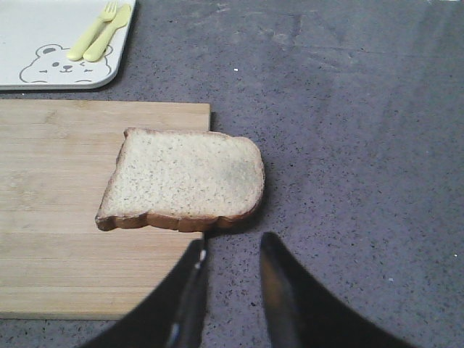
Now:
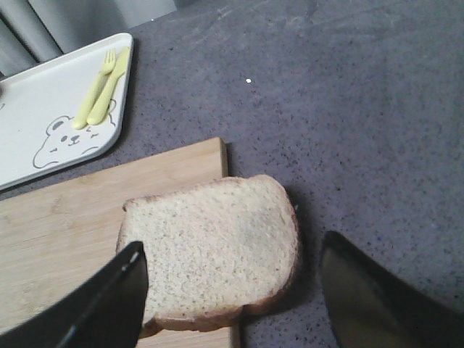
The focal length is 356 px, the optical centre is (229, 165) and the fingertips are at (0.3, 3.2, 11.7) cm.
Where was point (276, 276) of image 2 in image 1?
[245, 204]
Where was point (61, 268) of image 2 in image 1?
[54, 167]
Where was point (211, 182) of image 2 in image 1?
[203, 132]
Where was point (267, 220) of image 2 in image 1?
[244, 168]
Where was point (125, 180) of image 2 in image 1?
[121, 114]
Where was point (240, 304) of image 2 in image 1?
[217, 215]
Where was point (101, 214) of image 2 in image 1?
[97, 134]
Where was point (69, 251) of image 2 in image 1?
[62, 155]
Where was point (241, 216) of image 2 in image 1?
[224, 161]
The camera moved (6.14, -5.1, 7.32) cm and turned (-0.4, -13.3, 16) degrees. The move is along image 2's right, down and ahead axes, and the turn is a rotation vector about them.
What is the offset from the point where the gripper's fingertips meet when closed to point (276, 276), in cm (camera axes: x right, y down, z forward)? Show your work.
In image 1: (245, 204)
Lens distortion: small
Without the rotation = (245, 204) rotated by (0.4, 13.3, -16) degrees = (340, 185)
Disparity in y = 185 - 276 = -91 px
Pixels from centre = 185 - 165 = 20 px
Depth = (focal length * move down - pixels from centre * move ahead) / disparity = (356 * (-5.1) - 20 * 7.32) / (-91) = (-1815.6 - 146.4) / (-91) = -1962 / (-91) = 21.6 cm
Right of the camera = (x - centre x) * depth / focal length = (276 - 229) * 21.6 / 356 = 2.9 cm
Down from the camera = (y - centre y) * depth / focal length = (276 - 165) * 21.6 / 356 = 6.7 cm
Offset = (right, down, depth) - fingertips = (2.9, 6.7, 21.6) - (0.3, 3.2, 11.7) = (2.6, 3.5, 9.9) cm
Is that point where the fingertips would close? no
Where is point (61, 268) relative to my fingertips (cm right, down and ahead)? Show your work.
In image 1: (54, 167)
Lens distortion: small
Without the rotation = (54, 167) rotated by (0.4, 13.3, -16) degrees = (153, 198)
Disparity in x = 153 - 61 = 92 px
Pixels from centre = 153 - 229 = -76 px
Depth = (focal length * move right - pixels from centre * move ahead) / disparity = (356 * 6.14 - (-76) * 7.32) / 92 = (2185.84 - (-556.32)) / 92 = 2742.16 / 92 = 29.8 cm
Right of the camera ≈ -13.9 cm
Down from the camera ≈ 8.5 cm
Offset = (right, down, depth) - fingertips = (-13.9, 8.5, 29.8) - (0.3, 3.2, 11.7) = (-14.2, 5.3, 18.1) cm
Is that point where the fingertips would close? no
